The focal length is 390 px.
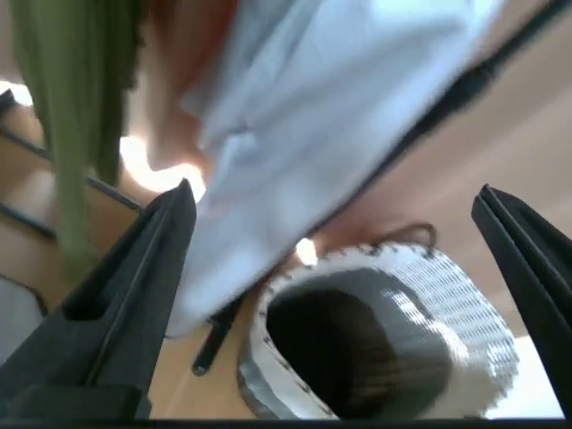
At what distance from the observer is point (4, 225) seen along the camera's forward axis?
845 millimetres

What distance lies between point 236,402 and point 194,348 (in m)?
0.164

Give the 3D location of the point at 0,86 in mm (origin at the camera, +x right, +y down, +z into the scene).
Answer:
(-663, -299, 937)

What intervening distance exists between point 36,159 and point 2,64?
222mm

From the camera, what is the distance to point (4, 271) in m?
0.820

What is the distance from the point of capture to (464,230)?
2.674 ft

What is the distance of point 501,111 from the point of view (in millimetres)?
672

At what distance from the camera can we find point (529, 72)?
0.594m

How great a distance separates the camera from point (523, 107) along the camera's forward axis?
2.150 feet

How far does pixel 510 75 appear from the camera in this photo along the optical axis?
1.972 ft

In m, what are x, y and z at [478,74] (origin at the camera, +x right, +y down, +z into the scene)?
(0.180, -0.131, 0.350)

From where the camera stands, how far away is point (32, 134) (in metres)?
0.938

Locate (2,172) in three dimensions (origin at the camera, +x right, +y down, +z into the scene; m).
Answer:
(-0.618, -0.093, 0.880)

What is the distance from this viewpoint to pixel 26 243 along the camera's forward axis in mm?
852
